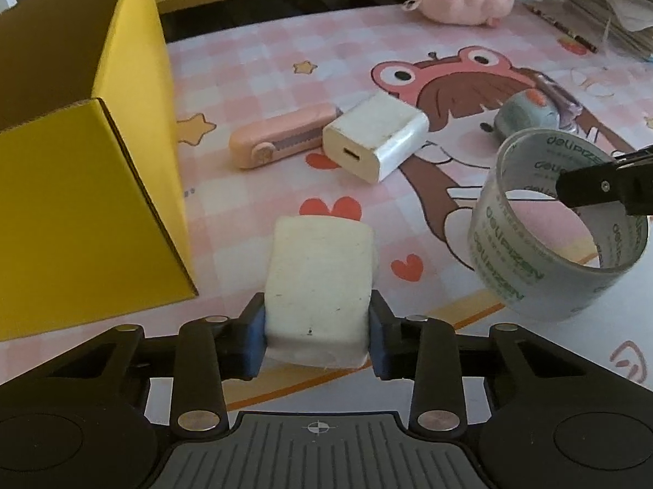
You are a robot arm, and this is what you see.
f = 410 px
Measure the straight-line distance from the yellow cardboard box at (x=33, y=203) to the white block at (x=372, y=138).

17.1 centimetres

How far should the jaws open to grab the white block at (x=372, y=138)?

5.7 centimetres

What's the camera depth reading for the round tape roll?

13.9 centimetres

